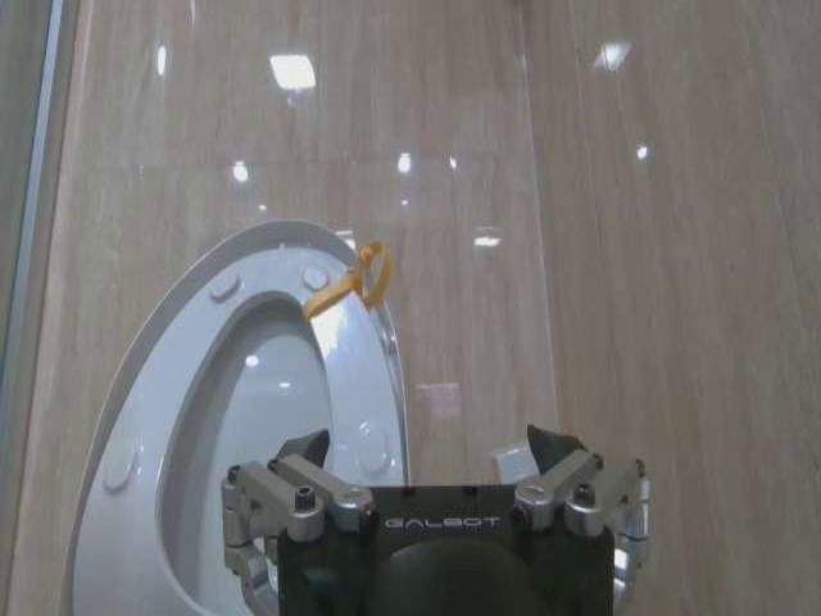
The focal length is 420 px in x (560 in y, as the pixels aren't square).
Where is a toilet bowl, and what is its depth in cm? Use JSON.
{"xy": [226, 375], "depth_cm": 56.5}
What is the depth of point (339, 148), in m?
0.94
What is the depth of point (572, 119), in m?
0.74
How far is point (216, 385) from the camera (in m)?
0.55
